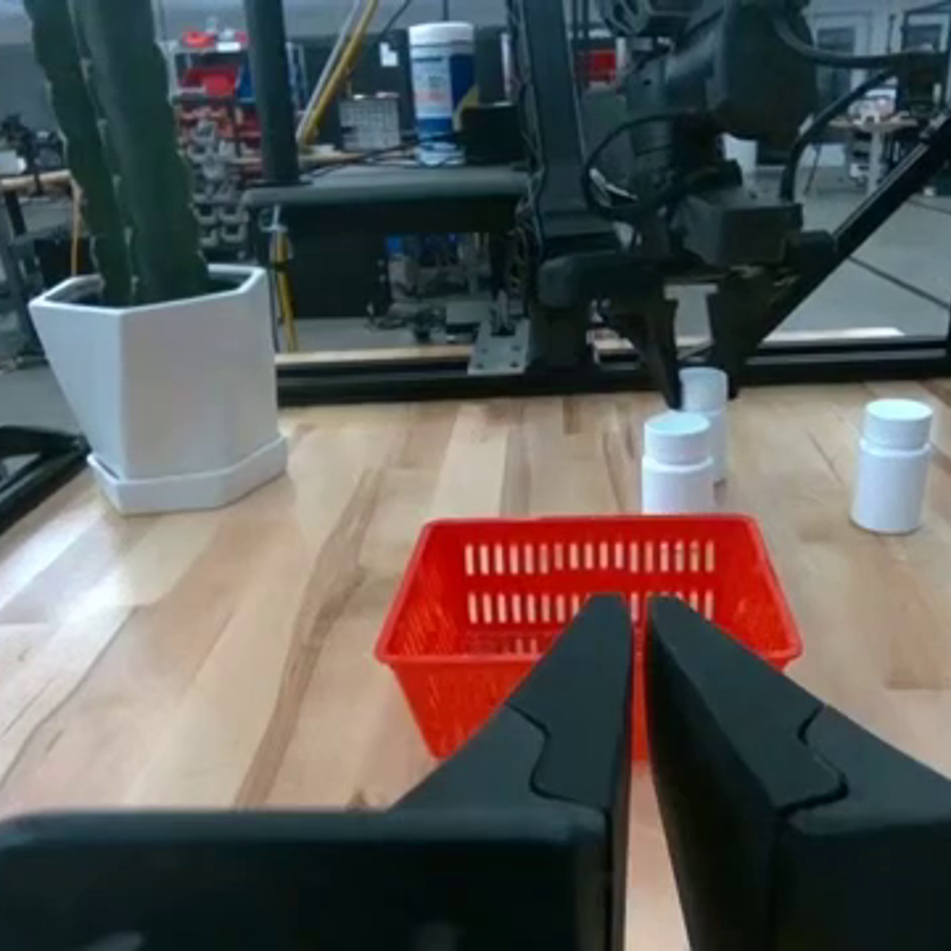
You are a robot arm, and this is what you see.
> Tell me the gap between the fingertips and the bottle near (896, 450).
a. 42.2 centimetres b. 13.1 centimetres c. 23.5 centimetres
a
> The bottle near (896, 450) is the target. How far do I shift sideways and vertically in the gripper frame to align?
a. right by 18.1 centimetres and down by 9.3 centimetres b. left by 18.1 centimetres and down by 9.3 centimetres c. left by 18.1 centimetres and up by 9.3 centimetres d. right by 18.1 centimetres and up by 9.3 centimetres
a
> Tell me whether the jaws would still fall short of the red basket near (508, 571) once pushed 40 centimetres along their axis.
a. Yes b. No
b
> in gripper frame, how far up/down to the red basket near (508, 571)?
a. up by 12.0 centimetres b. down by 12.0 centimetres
b
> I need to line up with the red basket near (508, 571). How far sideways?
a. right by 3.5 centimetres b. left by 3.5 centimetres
b
